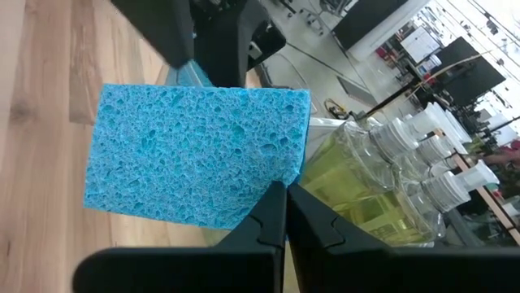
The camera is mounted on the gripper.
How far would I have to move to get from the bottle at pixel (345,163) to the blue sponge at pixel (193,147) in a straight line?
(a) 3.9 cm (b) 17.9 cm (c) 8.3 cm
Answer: b
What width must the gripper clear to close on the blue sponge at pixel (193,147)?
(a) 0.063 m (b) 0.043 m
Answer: a
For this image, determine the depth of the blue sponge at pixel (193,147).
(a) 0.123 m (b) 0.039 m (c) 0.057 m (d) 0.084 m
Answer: a
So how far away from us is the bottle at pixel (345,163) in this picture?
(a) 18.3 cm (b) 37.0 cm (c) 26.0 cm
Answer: c
